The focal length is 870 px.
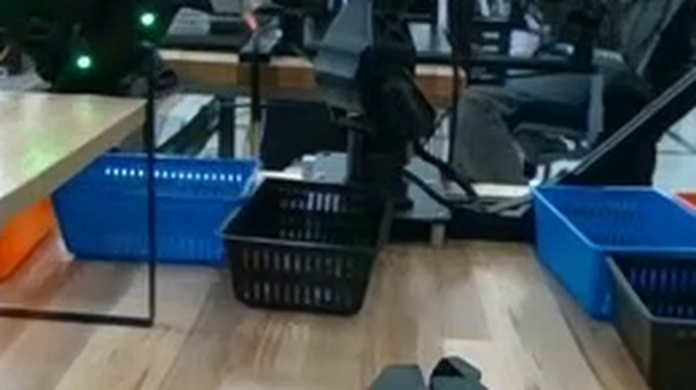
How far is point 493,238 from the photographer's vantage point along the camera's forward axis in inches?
29.66

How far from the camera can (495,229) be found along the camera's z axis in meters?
0.752

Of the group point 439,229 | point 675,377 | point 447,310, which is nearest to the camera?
point 675,377

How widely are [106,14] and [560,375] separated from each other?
1.237 feet

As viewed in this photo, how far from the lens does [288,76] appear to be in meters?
1.786

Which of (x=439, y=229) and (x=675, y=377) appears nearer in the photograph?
(x=675, y=377)

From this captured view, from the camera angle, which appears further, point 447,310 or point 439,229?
point 439,229

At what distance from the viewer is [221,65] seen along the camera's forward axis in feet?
5.915

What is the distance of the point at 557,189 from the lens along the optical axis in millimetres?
714

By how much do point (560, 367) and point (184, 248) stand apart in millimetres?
299

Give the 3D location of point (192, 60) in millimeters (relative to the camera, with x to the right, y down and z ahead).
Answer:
(-316, -270, 1794)

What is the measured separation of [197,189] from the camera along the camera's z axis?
670 mm

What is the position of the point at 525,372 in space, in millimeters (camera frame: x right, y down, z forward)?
(107, 108, 520)

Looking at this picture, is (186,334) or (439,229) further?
(439,229)

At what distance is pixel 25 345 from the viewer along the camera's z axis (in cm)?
52.3

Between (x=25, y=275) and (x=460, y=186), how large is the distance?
371mm

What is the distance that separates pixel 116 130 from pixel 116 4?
0.408 ft

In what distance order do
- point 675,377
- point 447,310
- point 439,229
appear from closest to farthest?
point 675,377, point 447,310, point 439,229

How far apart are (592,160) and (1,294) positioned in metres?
0.474

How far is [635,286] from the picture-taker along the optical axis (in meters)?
0.578

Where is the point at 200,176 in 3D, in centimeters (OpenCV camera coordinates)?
(-11.4, -1.4, 67.9)

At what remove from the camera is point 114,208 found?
65.9cm

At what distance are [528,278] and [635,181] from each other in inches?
8.04
